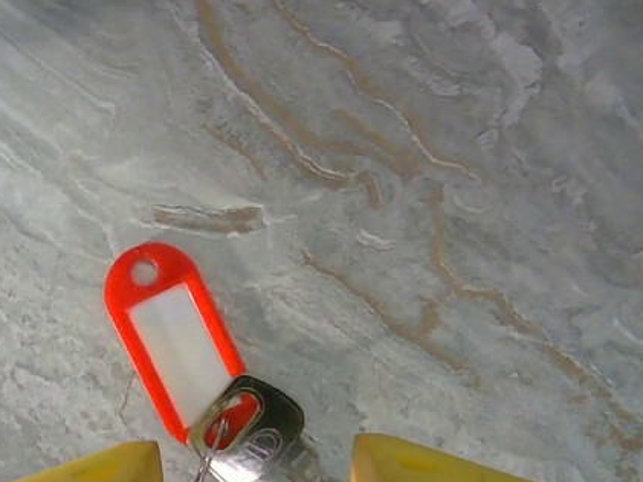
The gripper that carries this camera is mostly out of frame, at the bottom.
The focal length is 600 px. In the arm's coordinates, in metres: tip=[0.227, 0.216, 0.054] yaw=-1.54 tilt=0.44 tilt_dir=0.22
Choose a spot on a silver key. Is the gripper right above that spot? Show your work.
Silver key: pixel (257, 440)
Going straight down, the gripper lands at: (271, 400)
Gap right in the image ≈ -0.003 m
Gap up in the image ≈ -0.009 m
Image right, in the arm's axes = (cos(yaw), sin(yaw)) = (cos(-1.54), sin(-1.54)) = (0.031, -1.000)
Image up, in the arm's axes = (-sin(yaw), cos(yaw)) = (1.000, 0.031)
Move = gap right * image right + gap up * image up = -0.003 * (0.031, -1.000) + (-0.009) * (1.000, 0.031) = (-0.009, 0.003) m
Target = tip + move = (0.227, 0.216) + (-0.009, 0.003) = (0.218, 0.219) m
Length of the move = sqrt((-0.009)^2 + 0.003^2) = 0.009 m
Lined up (within 0.02 m)? 0.009 < 0.02, so yes
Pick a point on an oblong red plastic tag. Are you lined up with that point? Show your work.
Oblong red plastic tag: pixel (173, 339)
Going straight down, the gripper lands at: (271, 400)
Gap right in the image ≈ -0.022 m
Gap up in the image ≈ 0.014 m
Image right, in the arm's axes = (cos(yaw), sin(yaw)) = (cos(-1.54), sin(-1.54)) = (0.031, -1.000)
Image up, in the arm's axes = (-sin(yaw), cos(yaw)) = (1.000, 0.031)
Move = gap right * image right + gap up * image up = -0.022 * (0.031, -1.000) + 0.014 * (1.000, 0.031) = (0.013, 0.022) m
Target = tip + move = (0.227, 0.216) + (0.013, 0.022) = (0.240, 0.238) m
Length of the move = sqrt(0.013^2 + 0.022^2) = 0.026 m
Lined up (within 0.02 m)? 0.026 >= 0.02, so no
